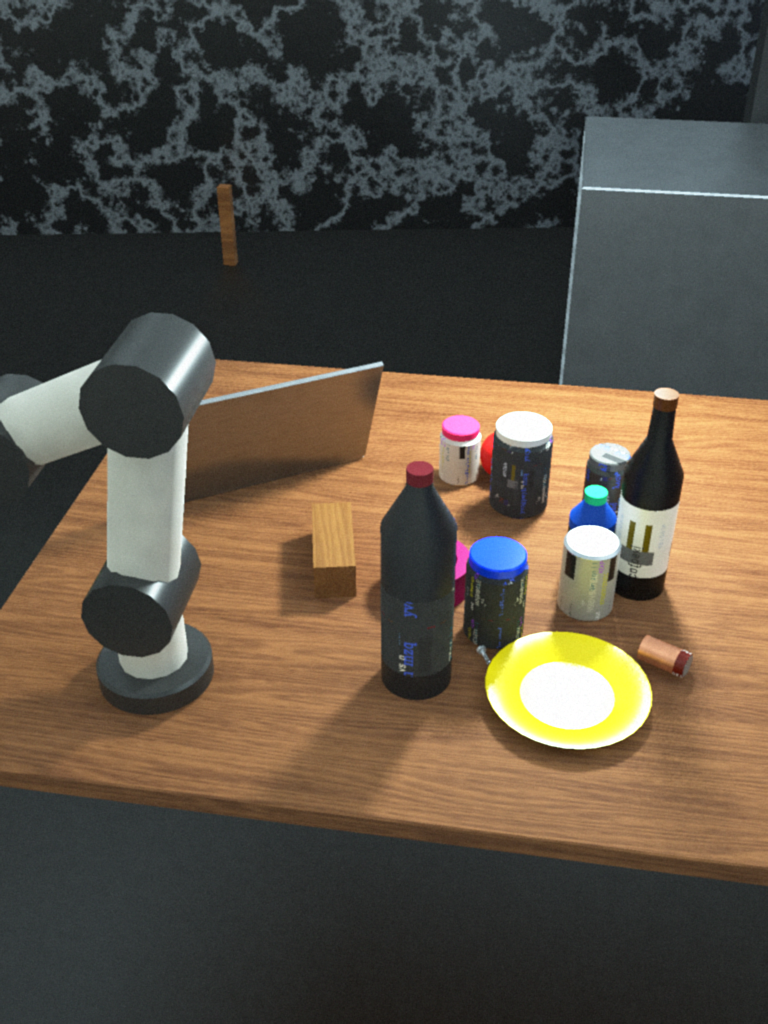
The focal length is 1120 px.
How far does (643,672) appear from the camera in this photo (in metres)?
1.384

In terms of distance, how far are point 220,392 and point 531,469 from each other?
0.651 meters

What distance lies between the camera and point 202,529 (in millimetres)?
1661

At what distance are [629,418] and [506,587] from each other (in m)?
0.657

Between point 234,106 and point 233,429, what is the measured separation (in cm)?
333.0

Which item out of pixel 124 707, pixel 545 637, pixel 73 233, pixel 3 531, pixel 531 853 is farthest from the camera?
pixel 73 233

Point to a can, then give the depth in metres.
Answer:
(588, 573), 1.437 metres

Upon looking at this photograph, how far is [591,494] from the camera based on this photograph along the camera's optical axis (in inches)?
58.77

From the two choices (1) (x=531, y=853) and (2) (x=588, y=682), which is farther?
(2) (x=588, y=682)

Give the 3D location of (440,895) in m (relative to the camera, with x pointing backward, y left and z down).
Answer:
(-2.107, -0.107, 0.724)

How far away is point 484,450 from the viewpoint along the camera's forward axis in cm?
173.9

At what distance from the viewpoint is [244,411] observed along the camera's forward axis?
1.599 meters

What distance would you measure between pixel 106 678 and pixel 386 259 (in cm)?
349.4

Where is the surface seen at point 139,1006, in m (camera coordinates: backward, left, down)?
(-1.927, 0.422, 0.854)

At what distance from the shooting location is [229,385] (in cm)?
202.2

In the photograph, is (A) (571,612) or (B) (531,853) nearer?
(B) (531,853)

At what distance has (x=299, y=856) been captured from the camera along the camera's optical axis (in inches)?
85.84

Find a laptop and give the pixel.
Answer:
[280,431]

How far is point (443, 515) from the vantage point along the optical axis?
4.083 ft
